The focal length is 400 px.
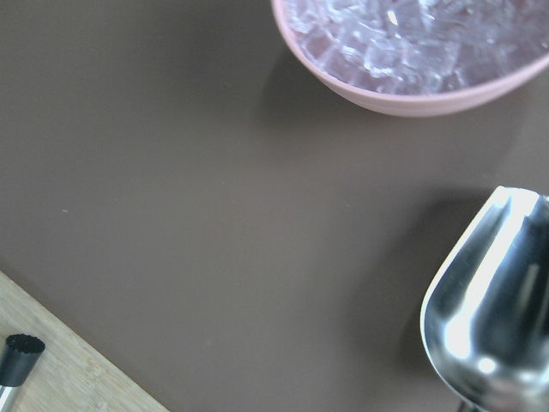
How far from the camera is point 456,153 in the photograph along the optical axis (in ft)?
0.96

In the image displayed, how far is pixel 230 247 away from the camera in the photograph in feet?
1.12

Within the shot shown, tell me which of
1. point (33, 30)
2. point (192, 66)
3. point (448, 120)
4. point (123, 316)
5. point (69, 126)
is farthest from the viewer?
point (33, 30)

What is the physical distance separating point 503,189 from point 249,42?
254 millimetres

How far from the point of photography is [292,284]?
31.3 centimetres

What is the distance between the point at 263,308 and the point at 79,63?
34.5 cm

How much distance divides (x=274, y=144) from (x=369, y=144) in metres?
0.08

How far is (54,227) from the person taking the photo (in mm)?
409

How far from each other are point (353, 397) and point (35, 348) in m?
0.30

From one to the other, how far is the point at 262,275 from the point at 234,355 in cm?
6.8

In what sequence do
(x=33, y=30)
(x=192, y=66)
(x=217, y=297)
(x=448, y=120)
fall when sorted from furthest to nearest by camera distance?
(x=33, y=30) > (x=192, y=66) > (x=217, y=297) > (x=448, y=120)

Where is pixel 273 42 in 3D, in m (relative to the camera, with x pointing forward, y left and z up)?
(0.369, 0.002, 0.151)

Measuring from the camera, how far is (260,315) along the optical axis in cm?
32.1

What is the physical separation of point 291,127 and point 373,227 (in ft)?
0.37

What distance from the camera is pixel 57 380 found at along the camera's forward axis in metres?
0.37

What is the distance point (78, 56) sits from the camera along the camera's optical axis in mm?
449

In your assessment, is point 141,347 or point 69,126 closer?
point 141,347

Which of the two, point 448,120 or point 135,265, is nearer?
point 448,120

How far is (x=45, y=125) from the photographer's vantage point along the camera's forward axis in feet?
1.46

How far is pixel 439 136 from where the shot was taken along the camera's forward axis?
1.001 ft

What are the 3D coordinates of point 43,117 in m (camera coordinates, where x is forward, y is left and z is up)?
(0.449, 0.263, 0.099)

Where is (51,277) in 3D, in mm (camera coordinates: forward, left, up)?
(395, 223, -73)

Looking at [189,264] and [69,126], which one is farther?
[69,126]
